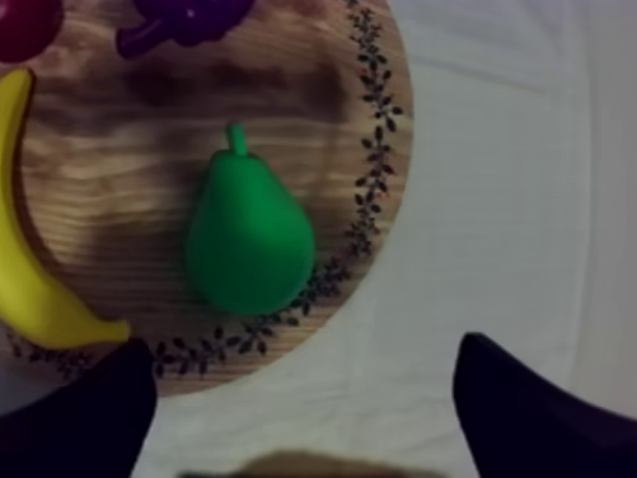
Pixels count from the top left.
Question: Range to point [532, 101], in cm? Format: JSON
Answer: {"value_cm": 33.1}

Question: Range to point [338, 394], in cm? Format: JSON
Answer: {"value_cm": 30.4}

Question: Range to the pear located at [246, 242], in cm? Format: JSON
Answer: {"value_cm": 21.0}

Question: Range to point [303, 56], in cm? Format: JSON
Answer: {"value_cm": 26.2}

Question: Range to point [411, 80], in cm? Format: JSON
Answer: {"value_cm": 29.3}

